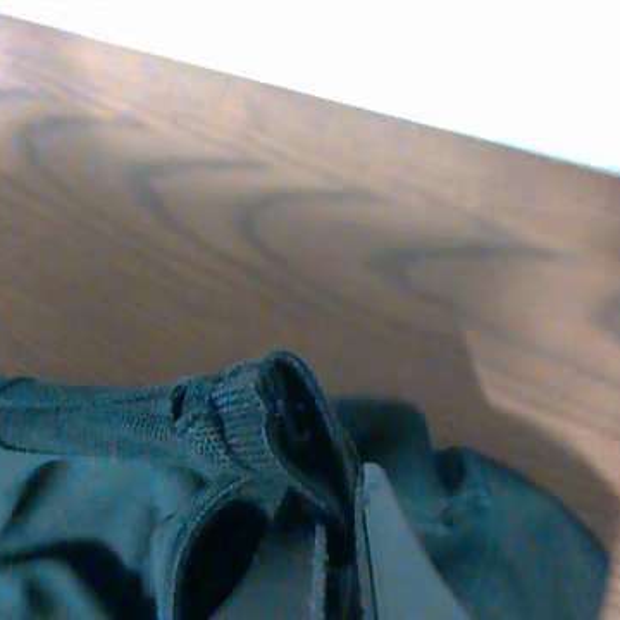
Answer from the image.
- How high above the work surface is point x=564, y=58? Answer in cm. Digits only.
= 8.9
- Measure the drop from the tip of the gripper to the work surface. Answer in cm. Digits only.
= 24.1
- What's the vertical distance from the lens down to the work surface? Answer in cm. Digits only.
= 34.0
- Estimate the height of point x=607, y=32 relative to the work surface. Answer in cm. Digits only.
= 11.1
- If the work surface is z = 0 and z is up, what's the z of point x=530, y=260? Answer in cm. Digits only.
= 0.0
